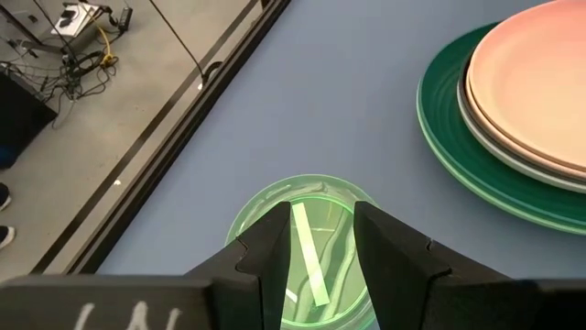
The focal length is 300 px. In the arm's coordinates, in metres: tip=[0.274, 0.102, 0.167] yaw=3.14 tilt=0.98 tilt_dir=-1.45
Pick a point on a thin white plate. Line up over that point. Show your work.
Thin white plate: pixel (476, 119)
Going straight down, the gripper lands at: (346, 308)
Error right in the picture ≈ 0.123 m
Error up in the picture ≈ 0.125 m
Picture right, in the arm's axes = (cos(yaw), sin(yaw)) = (cos(3.14), sin(3.14)) = (-1.000, 0.002)
Picture up, in the arm's axes = (-sin(yaw), cos(yaw)) = (-0.002, -1.000)
Move = error right * picture right + error up * picture up = 0.123 * (-1.000, 0.002) + 0.125 * (-0.002, -1.000) = (-0.123, -0.125) m
Goal = tip + move = (0.274, 0.102) + (-0.123, -0.125) = (0.151, -0.023) m
Length of the move = sqrt((-0.123)^2 + (-0.125)^2) = 0.175 m
Lined up before the move (within 0.02 m)? 0.175 >= 0.02, so no
